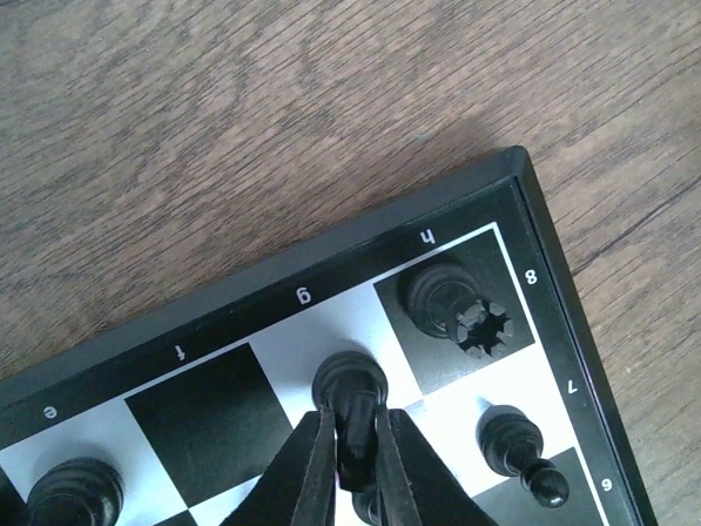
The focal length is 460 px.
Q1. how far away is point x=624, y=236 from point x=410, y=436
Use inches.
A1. approximately 3.7 inches

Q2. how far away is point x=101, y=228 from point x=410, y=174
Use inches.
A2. approximately 3.2 inches

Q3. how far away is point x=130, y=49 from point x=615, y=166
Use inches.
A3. approximately 5.1 inches

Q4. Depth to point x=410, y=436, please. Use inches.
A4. approximately 3.0 inches

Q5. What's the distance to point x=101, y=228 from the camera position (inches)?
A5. approximately 4.6 inches

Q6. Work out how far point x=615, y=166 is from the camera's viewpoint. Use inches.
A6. approximately 5.0 inches

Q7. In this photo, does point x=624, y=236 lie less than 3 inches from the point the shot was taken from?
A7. no

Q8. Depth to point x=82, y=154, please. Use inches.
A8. approximately 4.4 inches

